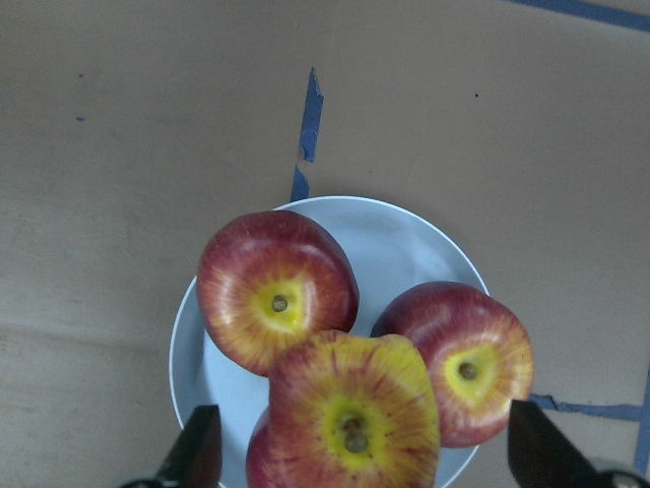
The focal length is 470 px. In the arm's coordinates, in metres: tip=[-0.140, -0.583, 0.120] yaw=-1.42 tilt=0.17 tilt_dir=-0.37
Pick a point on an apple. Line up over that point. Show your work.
Apple: pixel (276, 284)
Spot straight below the gripper: (362, 415)
Offset right in the image ~ -0.029 m
Offset up in the image ~ 0.044 m
Image right, in the arm's axes = (cos(yaw), sin(yaw)) = (cos(-1.42), sin(-1.42)) = (0.150, -0.989)
Image up, in the arm's axes = (-sin(yaw), cos(yaw)) = (0.989, 0.150)
Move = offset right * image right + offset up * image up = -0.029 * (0.150, -0.989) + 0.044 * (0.989, 0.150) = (0.039, 0.035) m
Goal = tip + move = (-0.140, -0.583) + (0.039, 0.035) = (-0.101, -0.548) m
Distance to move = sqrt(0.039**2 + 0.035**2) = 0.052 m
Lined up before moving (within 0.02 m)? 0.052 >= 0.02, so no
